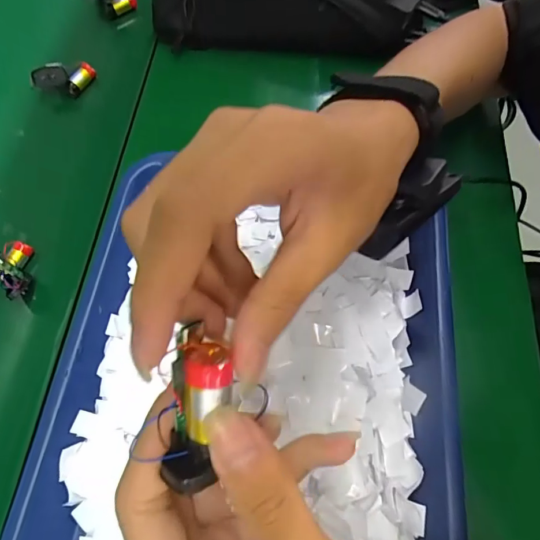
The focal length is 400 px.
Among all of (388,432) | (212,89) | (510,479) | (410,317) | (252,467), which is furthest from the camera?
(212,89)

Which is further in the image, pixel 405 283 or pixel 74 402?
pixel 405 283

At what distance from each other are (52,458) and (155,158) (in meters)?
0.229

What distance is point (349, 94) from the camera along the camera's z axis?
0.203 m

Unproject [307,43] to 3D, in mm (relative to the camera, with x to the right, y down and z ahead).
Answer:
(37, -231, 404)

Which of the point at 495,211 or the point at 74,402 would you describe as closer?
the point at 74,402

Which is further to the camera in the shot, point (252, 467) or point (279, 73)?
point (279, 73)

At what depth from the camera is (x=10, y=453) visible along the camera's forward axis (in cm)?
67.3

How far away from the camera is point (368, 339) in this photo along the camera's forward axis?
0.279 m

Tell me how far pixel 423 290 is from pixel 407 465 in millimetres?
109

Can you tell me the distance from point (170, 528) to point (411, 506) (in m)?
0.167

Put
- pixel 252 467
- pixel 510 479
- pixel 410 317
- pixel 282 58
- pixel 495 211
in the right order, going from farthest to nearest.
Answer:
pixel 282 58 > pixel 510 479 > pixel 495 211 > pixel 410 317 > pixel 252 467

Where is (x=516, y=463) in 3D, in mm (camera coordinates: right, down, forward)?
(214, 169, 385)

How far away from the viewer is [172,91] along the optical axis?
1.586 feet

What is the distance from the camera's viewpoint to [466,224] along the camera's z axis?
34.0 centimetres

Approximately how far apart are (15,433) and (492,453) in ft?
2.359

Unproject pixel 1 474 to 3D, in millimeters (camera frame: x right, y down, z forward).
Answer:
(-453, 343, 656)

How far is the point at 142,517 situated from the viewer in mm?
130

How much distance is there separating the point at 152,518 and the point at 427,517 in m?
0.174

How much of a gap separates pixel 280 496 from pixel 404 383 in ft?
0.562

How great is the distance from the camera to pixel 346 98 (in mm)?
204

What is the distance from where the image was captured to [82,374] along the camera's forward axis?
26.8 centimetres

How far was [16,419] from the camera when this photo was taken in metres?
0.688
